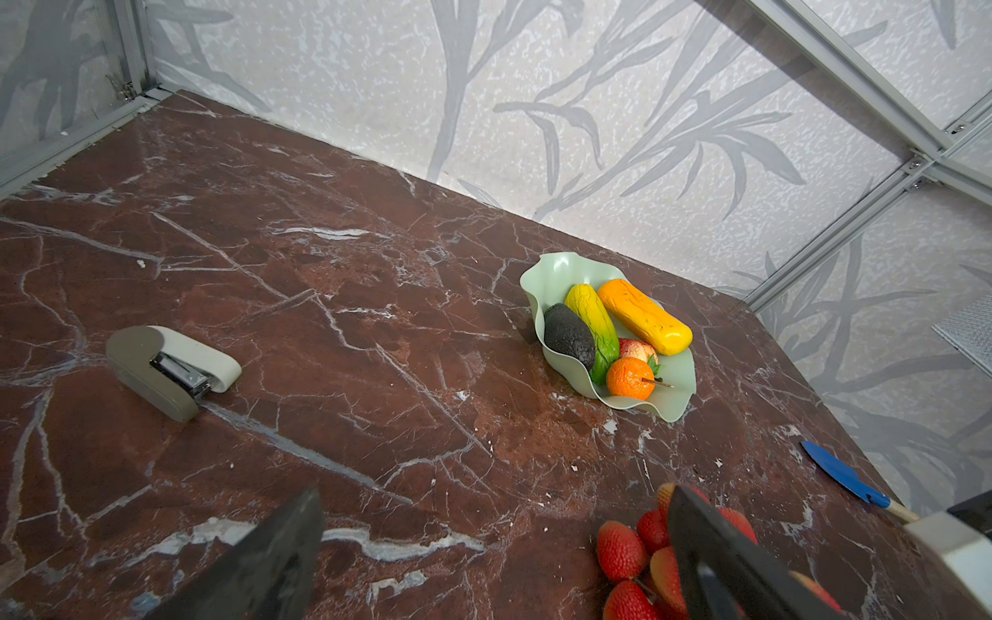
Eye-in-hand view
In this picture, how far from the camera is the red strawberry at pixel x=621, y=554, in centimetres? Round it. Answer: 26
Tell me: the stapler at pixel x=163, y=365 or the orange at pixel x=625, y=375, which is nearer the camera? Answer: stapler
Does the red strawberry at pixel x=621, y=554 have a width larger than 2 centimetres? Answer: Yes
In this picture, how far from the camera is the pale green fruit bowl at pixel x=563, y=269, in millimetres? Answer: 461
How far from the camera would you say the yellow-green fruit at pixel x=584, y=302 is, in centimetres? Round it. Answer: 43
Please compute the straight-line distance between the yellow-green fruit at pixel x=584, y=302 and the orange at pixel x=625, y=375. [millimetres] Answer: 101
